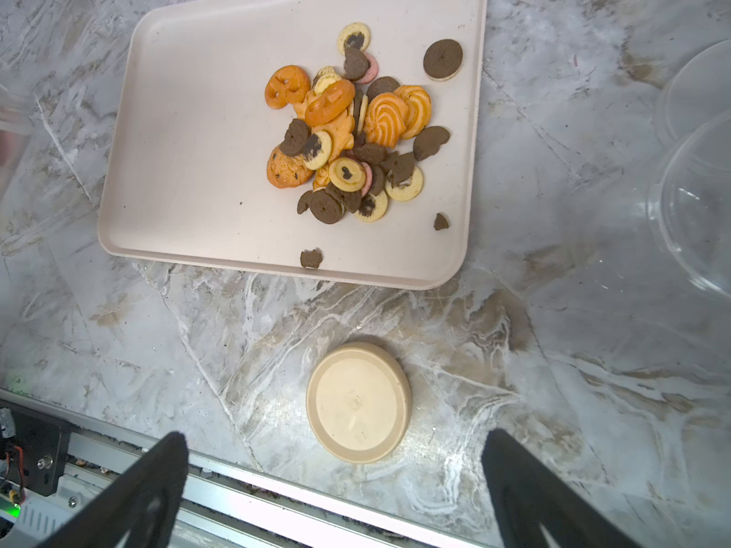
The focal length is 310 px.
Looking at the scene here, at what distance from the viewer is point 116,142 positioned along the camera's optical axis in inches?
12.58

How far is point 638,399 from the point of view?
22.1 cm

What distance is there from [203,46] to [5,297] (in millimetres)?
385

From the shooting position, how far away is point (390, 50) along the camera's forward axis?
27.8 cm

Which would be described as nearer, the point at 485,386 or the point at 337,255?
the point at 485,386

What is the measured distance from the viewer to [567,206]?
0.791 feet

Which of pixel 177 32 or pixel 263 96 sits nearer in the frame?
pixel 263 96

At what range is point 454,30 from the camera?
0.268 metres

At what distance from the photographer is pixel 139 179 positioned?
1.048ft

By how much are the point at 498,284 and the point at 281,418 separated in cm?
20.8

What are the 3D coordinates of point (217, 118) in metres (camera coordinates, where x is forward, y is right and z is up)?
(0.307, -0.156, 0.152)

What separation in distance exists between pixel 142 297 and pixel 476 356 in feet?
1.081

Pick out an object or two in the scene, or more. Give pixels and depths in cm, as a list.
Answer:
- round beige lid (358, 403): 23.8 cm
- metal rail (237, 484): 26.8 cm
- beige tray (199, 141): 30.8 cm

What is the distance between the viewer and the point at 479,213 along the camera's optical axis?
25.2 centimetres

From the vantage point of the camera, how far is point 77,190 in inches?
13.43

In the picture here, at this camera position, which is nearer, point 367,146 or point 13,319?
point 367,146

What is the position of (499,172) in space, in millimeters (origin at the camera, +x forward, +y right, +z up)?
(252, 103, 74)

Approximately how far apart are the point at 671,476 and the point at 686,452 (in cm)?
1.7
